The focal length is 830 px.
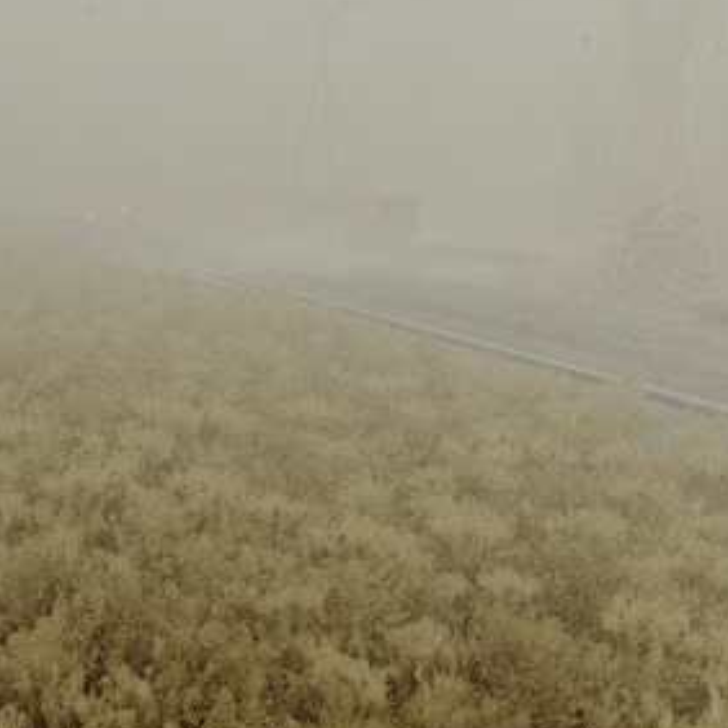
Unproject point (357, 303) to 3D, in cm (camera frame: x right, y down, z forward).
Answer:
(-30, -154, 2080)

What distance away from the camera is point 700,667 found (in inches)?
263

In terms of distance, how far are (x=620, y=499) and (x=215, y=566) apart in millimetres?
4213

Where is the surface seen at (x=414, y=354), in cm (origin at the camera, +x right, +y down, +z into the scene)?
(75, -20, 1502)

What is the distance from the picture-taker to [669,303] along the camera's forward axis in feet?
81.4

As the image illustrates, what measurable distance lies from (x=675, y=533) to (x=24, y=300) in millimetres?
13745

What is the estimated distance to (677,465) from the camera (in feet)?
32.9

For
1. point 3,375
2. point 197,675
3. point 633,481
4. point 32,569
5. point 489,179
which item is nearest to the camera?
point 197,675

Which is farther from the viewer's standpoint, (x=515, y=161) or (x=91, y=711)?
(x=515, y=161)

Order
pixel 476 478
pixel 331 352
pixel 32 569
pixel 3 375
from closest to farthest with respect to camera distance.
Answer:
pixel 32 569 < pixel 476 478 < pixel 3 375 < pixel 331 352

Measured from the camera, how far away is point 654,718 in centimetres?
535

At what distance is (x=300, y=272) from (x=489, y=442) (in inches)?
662

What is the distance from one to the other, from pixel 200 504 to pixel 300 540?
3.38 feet

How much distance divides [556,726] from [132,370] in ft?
28.2

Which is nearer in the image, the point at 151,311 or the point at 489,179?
the point at 151,311

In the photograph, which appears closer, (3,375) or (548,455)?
(548,455)

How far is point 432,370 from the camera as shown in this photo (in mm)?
13301

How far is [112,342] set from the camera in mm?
12669

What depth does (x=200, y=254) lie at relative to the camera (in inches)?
1207
